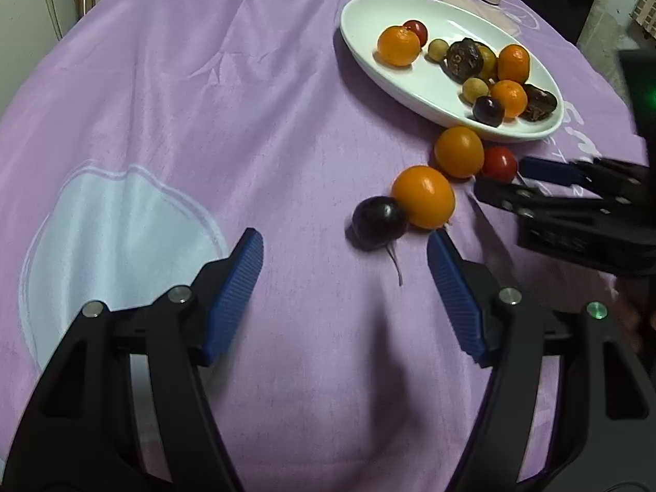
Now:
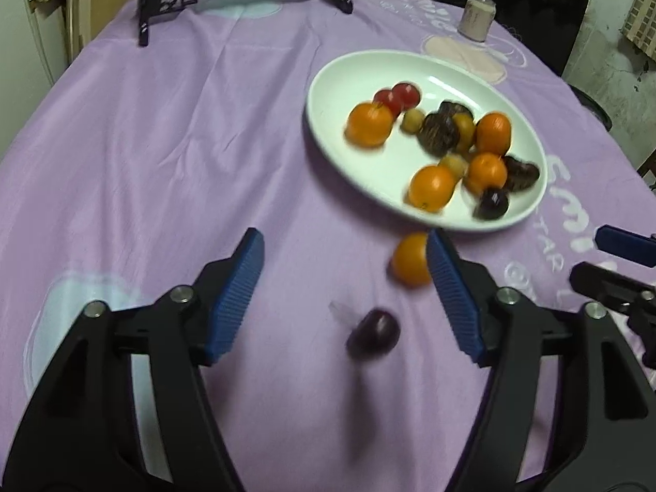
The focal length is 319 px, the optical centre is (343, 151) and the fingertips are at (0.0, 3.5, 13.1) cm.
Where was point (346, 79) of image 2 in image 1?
[374, 12]
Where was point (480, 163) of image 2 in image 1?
[502, 86]
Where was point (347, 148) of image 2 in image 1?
[377, 64]
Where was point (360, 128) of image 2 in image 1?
[390, 48]
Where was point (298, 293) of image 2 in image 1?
[333, 183]
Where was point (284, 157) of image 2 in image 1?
[319, 65]
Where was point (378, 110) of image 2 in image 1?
[407, 32]
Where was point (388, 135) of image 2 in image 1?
[415, 59]
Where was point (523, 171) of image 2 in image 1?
[542, 97]
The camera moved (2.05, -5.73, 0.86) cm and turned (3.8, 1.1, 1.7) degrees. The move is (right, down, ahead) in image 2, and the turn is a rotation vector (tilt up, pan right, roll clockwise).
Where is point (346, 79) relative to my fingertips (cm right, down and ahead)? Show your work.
Same point in image 1: (374, 12)
Lens distortion: too large to triangulate
Estimated depth ≈ 34.1 cm
Right of the camera = (x − centre x) × depth ÷ focal length = (346 − 343) × 34.1 ÷ 319 = 0.3 cm
Down from the camera = (y − centre y) × depth ÷ focal length = (79 − 151) × 34.1 ÷ 319 = -7.7 cm
From the fingertips = (right, down, depth) − fingertips = (0.3, -7.7, 34.1) − (0.0, 3.5, 13.1) = (0.3, -11.2, 21.0) cm
Is that point where the fingertips would close? no
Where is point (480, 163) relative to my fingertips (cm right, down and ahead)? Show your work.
Same point in image 1: (502, 86)
Lens distortion: too large to triangulate
Estimated depth ≈ 26.4 cm
Right of the camera ≈ 12.1 cm
Down from the camera ≈ 1.1 cm
From the fingertips = (right, down, depth) − fingertips = (12.1, 1.1, 26.4) − (0.0, 3.5, 13.1) = (12.1, -2.4, 13.3) cm
Is that point where the fingertips would close? no
